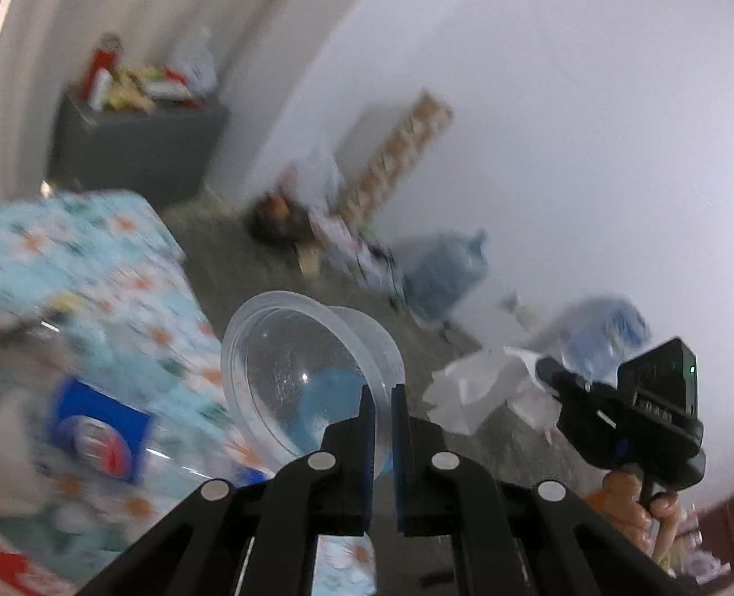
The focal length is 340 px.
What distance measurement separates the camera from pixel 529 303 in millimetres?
1531

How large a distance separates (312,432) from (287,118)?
1227 millimetres

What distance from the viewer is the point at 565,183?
49.64 inches

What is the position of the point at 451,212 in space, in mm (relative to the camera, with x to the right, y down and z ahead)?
(388, -396, 1514)

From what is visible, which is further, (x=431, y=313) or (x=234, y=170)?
(x=431, y=313)

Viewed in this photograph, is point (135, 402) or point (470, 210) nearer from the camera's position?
point (135, 402)

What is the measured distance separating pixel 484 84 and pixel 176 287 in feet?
4.866

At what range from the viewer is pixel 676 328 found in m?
1.207

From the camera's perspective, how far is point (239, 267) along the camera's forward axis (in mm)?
1127

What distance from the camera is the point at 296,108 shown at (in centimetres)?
110.1

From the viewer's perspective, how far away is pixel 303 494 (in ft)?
0.221

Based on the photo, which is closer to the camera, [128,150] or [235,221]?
[128,150]

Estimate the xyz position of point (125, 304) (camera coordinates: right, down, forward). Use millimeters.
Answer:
(-259, 4, 299)

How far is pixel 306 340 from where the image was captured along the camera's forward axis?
6.84 inches

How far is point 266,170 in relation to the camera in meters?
1.276

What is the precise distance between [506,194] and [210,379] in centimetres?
142.9

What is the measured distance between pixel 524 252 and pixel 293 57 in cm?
126.8

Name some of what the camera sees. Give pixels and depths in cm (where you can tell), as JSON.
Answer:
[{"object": "clear plastic cup", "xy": [312, 373]}, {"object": "table", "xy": [104, 270], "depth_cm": 30.3}, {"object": "blue jug", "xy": [447, 270], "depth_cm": 141.3}, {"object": "blue label", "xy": [104, 431], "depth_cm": 16.5}, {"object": "grey cabinet", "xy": [132, 147], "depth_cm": 72.5}]
